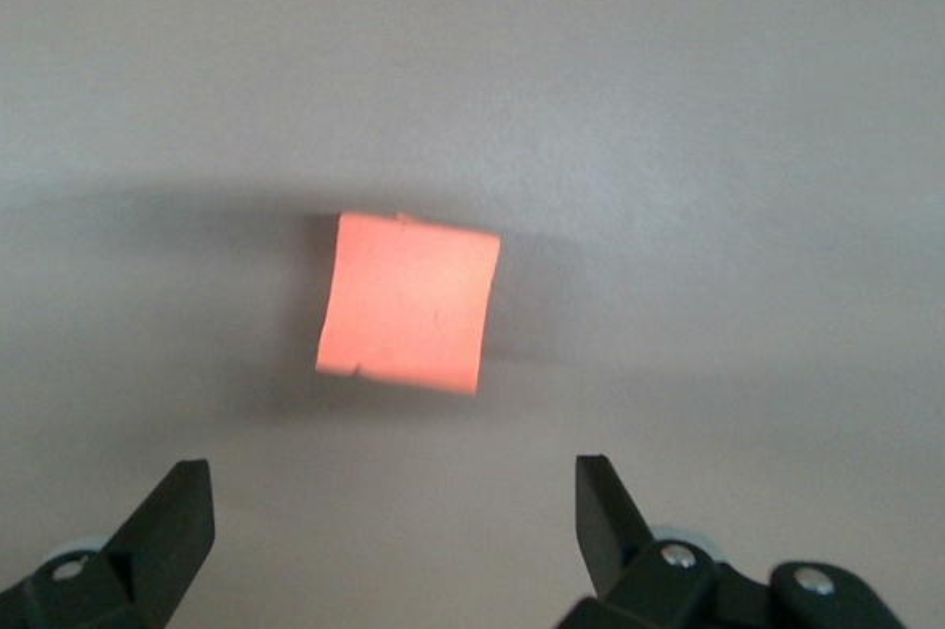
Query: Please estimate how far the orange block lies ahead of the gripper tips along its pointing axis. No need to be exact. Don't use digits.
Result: nine centimetres
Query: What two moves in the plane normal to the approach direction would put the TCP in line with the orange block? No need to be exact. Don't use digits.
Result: zero centimetres to the right, then three centimetres up
